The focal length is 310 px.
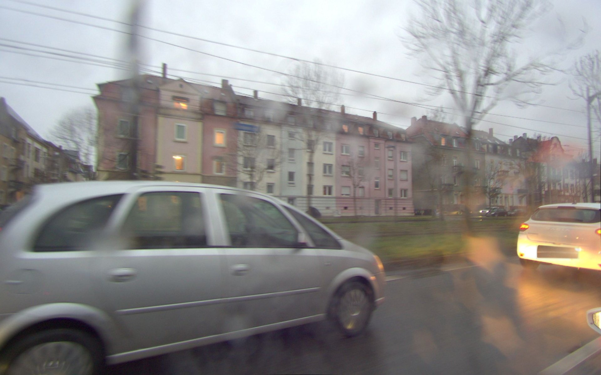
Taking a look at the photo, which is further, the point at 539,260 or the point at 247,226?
the point at 539,260

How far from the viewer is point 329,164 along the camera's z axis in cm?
4619

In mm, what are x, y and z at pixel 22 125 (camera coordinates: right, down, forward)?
(-50135, -10980, 55028)

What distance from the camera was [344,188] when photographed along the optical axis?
46.7 meters

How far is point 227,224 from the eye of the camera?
2780mm

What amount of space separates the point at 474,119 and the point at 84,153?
28.4m

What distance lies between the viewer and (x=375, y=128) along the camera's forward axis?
5007cm

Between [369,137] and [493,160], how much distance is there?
3295 cm

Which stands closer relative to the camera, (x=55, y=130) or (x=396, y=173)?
(x=55, y=130)

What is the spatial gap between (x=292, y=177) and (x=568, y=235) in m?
37.5

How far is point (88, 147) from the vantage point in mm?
25895

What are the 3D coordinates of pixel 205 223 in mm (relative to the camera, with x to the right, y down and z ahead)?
(-833, 282, 2649)

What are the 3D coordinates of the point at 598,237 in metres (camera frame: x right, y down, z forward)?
(5.29, 0.82, 5.52)

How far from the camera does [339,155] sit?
152ft

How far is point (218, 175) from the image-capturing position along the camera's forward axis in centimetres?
3798

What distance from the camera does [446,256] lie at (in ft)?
26.2

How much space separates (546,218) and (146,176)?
14.6 m

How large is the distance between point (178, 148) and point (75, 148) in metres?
11.9

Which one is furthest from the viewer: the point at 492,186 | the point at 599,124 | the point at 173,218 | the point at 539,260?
the point at 492,186

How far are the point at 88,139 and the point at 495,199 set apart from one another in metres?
69.4

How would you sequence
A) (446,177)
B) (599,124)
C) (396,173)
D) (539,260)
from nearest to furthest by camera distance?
(539,260), (599,124), (396,173), (446,177)

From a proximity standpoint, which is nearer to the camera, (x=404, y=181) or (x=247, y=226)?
(x=247, y=226)

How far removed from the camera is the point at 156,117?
34.9 meters
